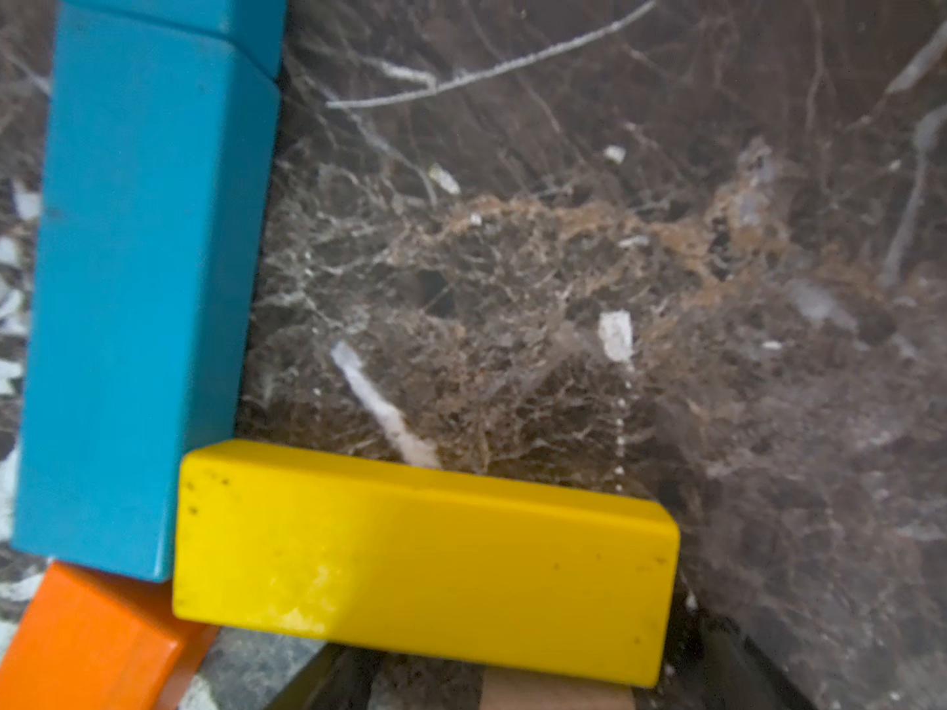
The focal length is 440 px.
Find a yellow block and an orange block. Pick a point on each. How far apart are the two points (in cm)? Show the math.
Yellow block: at (359, 552), depth: about 7.9 cm
Orange block: at (101, 661), depth: about 8.3 cm
Offset in the image plane: about 5.5 cm
Depth offset = 8.3 - 7.9 = 0.4 cm
Total distance = sqrt(offset in the image plane^2 + depth offset^2) = sqrt(5.5^2 + 0.4^2) = 5.5 cm
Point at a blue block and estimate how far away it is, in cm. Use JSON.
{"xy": [162, 105], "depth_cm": 7.2}
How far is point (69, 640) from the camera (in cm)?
8.3
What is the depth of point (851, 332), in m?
0.091
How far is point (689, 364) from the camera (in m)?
0.091
